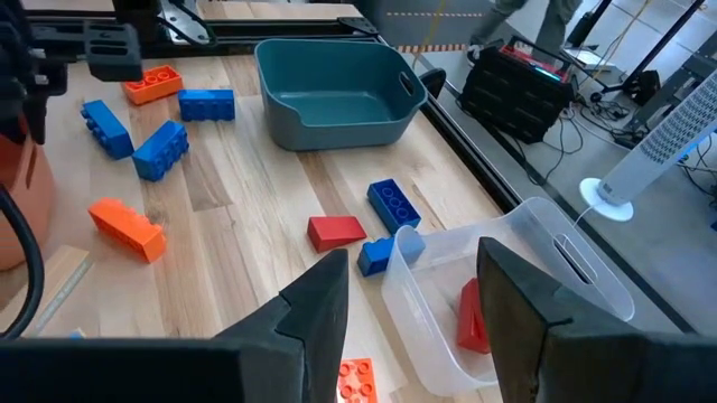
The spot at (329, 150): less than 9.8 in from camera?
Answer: no
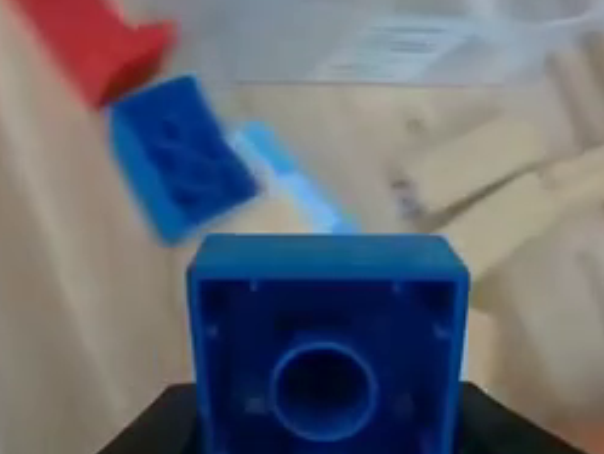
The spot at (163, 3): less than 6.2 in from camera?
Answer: no
